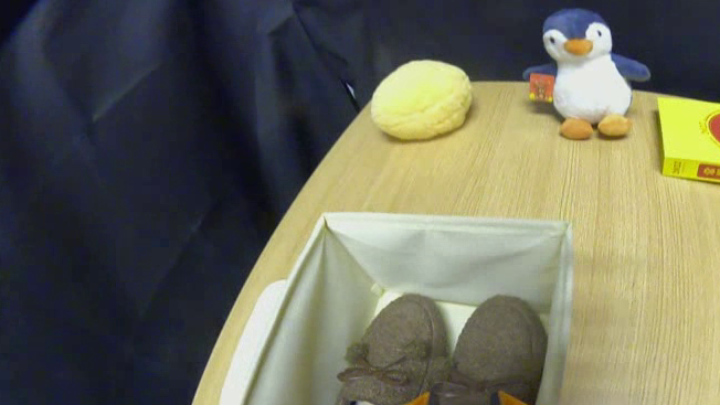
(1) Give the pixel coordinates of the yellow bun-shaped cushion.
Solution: 421,99
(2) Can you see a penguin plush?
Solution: yes
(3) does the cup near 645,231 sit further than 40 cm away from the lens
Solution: not in view
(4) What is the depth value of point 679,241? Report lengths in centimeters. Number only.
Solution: 29.5
